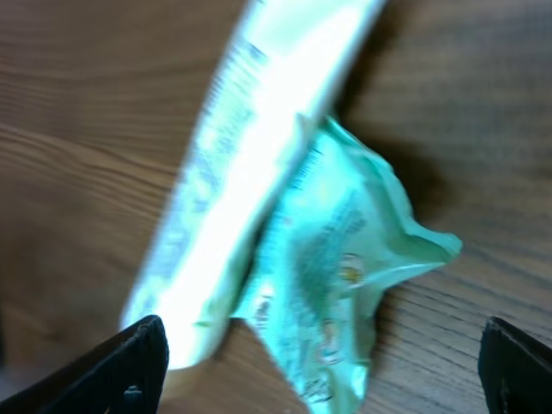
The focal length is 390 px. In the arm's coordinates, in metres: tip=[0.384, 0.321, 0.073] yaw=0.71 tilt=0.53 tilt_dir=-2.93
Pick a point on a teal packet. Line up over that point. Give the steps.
Teal packet: pixel (345, 245)
Spot straight below the gripper: (368, 290)
Offset right in the picture ≈ -0.009 m
Offset up in the picture ≈ 0.013 m
Picture right, in the arm's axes = (cos(yaw), sin(yaw)) = (cos(0.71), sin(0.71)) = (0.758, 0.652)
Picture up, in the arm's axes = (-sin(yaw), cos(yaw)) = (-0.652, 0.758)
Move = offset right * picture right + offset up * picture up = -0.009 * (0.758, 0.652) + 0.013 * (-0.652, 0.758) = (-0.015, 0.004) m
Goal = tip + move = (0.384, 0.321) + (-0.015, 0.004) = (0.369, 0.325) m
Length of the move = sqrt((-0.015)^2 + 0.004^2) = 0.016 m
Lined up before moving (within 0.02 m)? 0.016 < 0.02, so yes
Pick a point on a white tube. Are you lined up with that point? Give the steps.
White tube: pixel (307, 19)
Spot straight below the gripper: (368, 290)
Offset right in the picture ≈ -0.025 m
Offset up in the picture ≈ 0.083 m
Picture right, in the arm's axes = (cos(yaw), sin(yaw)) = (cos(0.71), sin(0.71)) = (0.758, 0.652)
Picture up, in the arm's axes = (-sin(yaw), cos(yaw)) = (-0.652, 0.758)
Move = offset right * picture right + offset up * picture up = -0.025 * (0.758, 0.652) + 0.083 * (-0.652, 0.758) = (-0.073, 0.047) m
Goal = tip + move = (0.384, 0.321) + (-0.073, 0.047) = (0.311, 0.368) m
Length of the move = sqrt((-0.073)^2 + 0.047^2) = 0.087 m
Lined up (within 0.02 m)? 0.087 >= 0.02, so no
